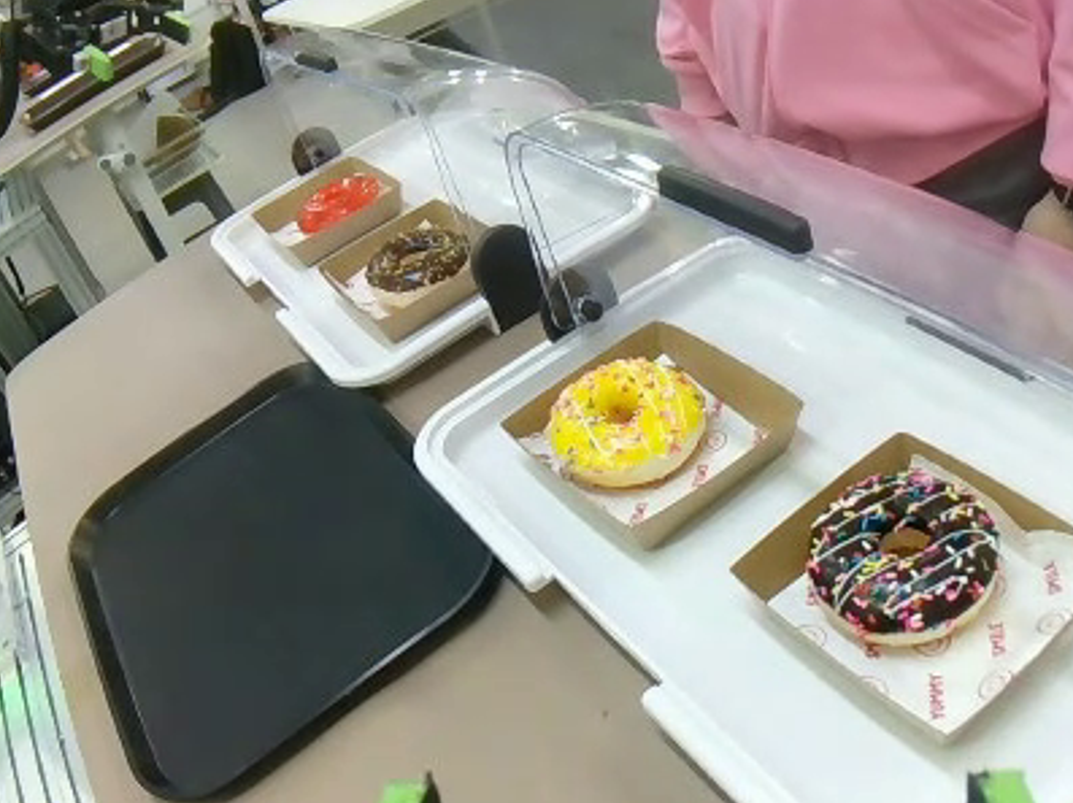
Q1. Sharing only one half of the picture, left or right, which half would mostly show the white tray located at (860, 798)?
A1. right

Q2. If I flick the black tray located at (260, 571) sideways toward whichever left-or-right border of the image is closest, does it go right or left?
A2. left

